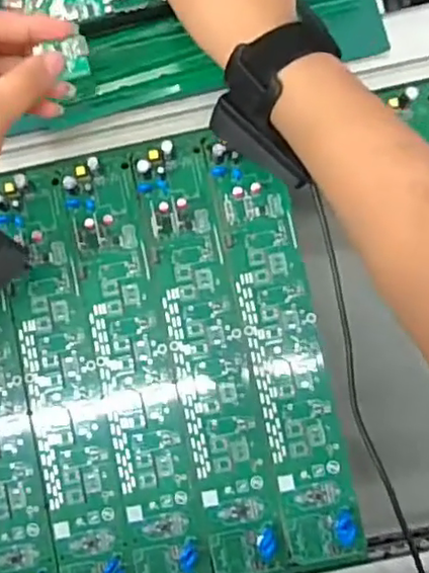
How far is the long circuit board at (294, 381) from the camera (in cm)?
39.0
